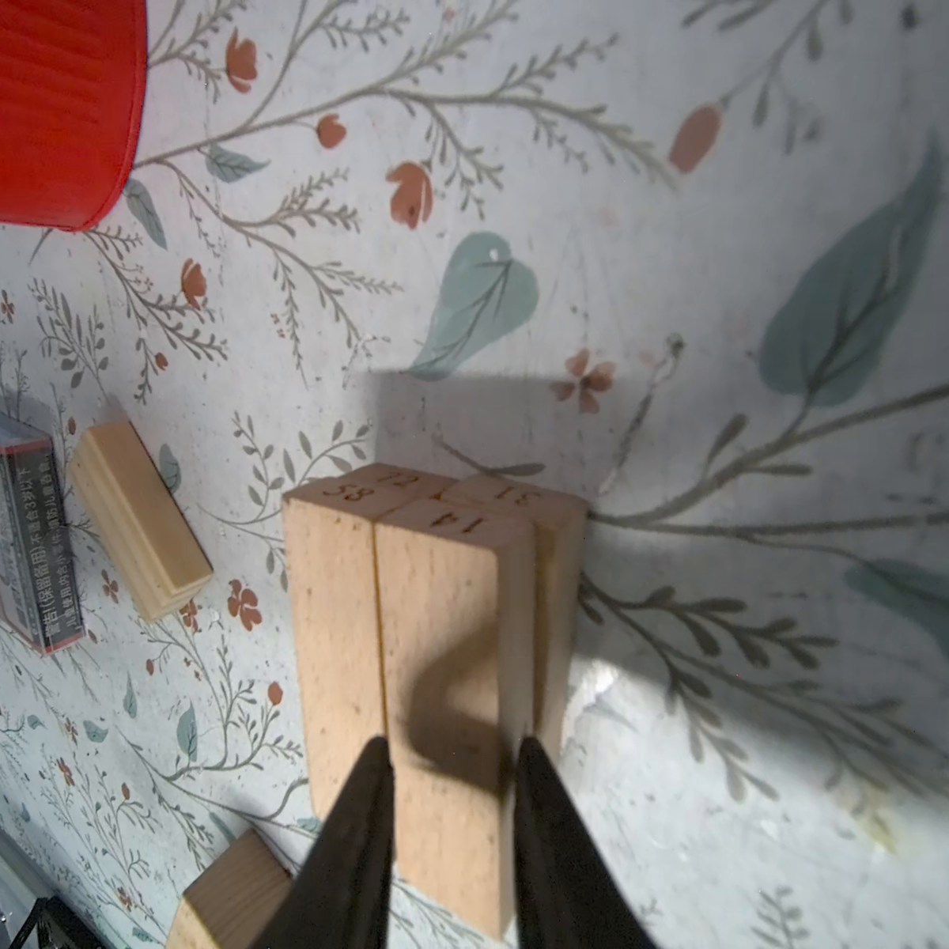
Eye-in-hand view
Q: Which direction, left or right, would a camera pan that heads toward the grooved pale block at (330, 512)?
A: left
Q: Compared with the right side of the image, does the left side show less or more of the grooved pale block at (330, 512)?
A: more
